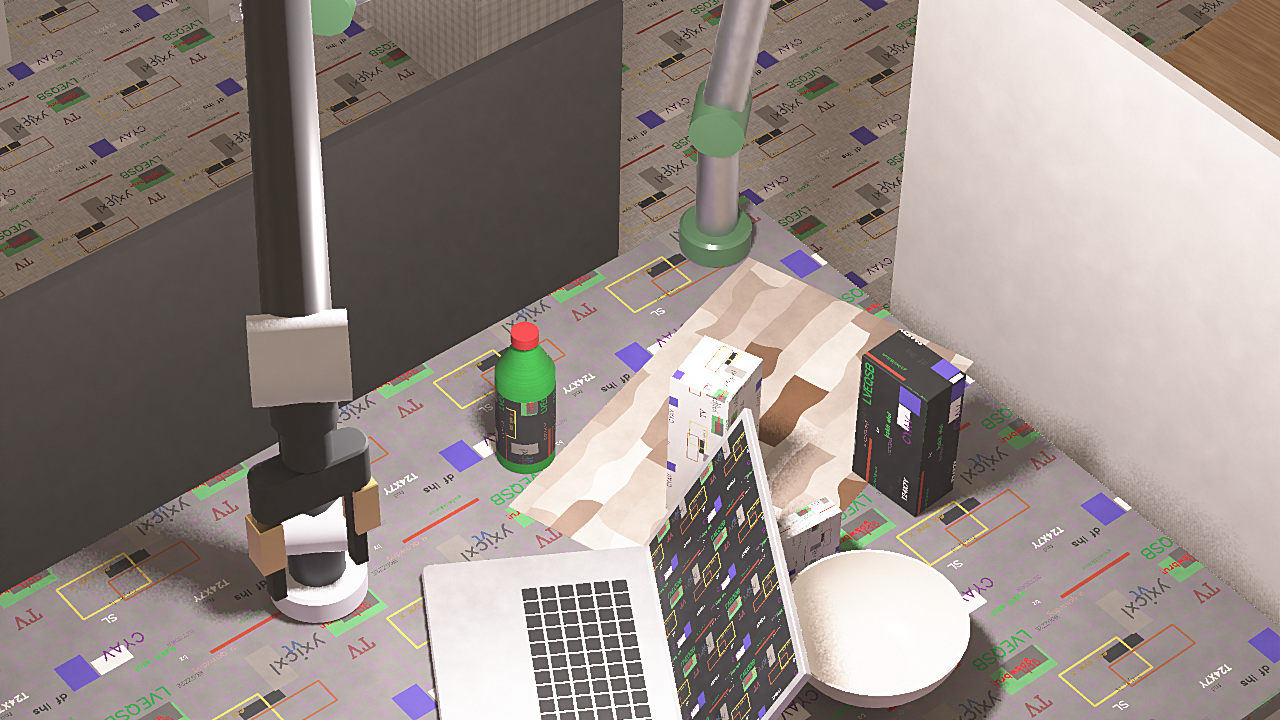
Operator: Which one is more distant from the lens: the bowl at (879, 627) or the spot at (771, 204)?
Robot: spot at (771, 204)
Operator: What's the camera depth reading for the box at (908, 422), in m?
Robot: 3.63
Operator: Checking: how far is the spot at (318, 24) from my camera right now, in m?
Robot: 3.62
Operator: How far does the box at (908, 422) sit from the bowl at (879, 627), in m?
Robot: 0.22
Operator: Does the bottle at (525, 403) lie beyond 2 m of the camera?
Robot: Yep.
